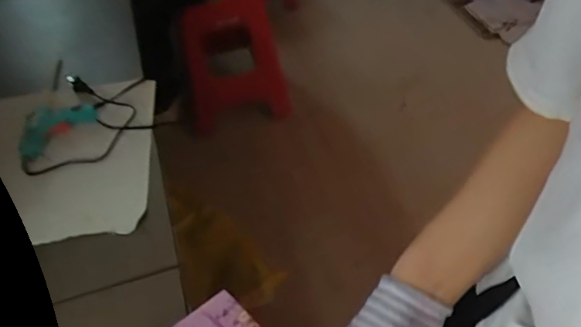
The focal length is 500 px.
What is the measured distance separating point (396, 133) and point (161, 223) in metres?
1.674

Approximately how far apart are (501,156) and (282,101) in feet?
5.563

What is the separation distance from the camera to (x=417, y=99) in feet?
7.081

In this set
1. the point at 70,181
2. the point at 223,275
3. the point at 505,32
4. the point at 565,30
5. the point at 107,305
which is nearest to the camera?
the point at 565,30

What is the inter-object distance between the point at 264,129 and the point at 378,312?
1737mm

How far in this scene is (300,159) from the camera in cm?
210.5

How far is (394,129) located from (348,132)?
0.213 m

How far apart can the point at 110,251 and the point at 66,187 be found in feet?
0.537

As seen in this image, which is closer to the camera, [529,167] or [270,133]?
[529,167]

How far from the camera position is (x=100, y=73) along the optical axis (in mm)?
1155

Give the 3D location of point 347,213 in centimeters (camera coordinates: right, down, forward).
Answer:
(25.6, 22.5, 224.0)

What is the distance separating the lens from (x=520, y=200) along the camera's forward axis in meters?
0.367

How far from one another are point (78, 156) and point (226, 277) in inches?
38.73

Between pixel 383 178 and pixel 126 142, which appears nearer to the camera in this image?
pixel 126 142

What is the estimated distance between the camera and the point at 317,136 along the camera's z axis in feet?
6.880

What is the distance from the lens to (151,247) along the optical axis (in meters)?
0.629

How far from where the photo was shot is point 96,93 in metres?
0.853

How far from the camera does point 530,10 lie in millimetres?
2387

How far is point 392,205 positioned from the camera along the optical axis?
2265 millimetres

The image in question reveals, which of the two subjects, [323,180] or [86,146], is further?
[323,180]

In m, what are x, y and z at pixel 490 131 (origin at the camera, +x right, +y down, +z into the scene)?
(0.923, -0.148, 2.293)

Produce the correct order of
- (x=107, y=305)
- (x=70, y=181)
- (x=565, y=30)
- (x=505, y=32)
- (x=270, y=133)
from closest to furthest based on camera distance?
1. (x=565, y=30)
2. (x=107, y=305)
3. (x=70, y=181)
4. (x=270, y=133)
5. (x=505, y=32)

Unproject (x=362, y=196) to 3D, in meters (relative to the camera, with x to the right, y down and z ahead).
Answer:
(0.322, 0.147, 2.215)
